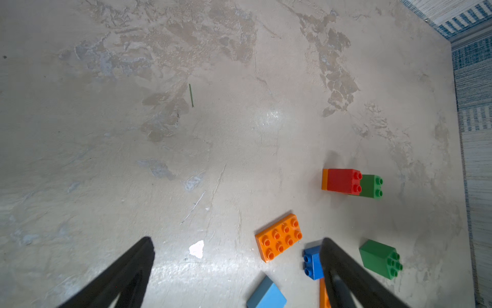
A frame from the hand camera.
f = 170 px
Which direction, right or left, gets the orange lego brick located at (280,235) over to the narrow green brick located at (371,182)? Right.
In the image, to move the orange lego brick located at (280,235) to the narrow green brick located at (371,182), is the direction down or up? Up.
